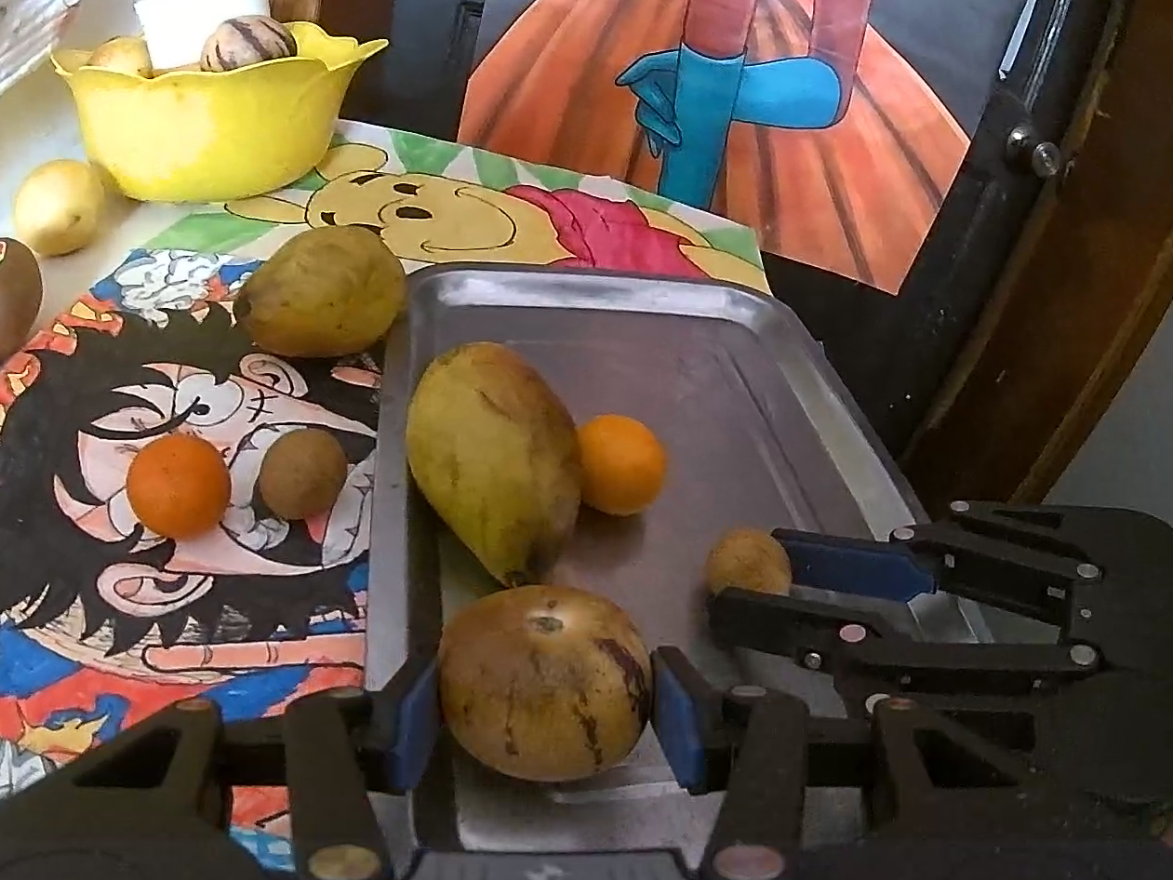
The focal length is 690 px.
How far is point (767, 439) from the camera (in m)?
0.284
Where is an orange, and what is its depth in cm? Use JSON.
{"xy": [625, 460], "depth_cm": 22.0}
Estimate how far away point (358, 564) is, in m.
0.204
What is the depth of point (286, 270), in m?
0.237
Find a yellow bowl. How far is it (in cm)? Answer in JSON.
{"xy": [180, 133], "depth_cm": 30.0}
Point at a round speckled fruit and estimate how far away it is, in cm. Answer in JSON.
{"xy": [542, 671], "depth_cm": 13.5}
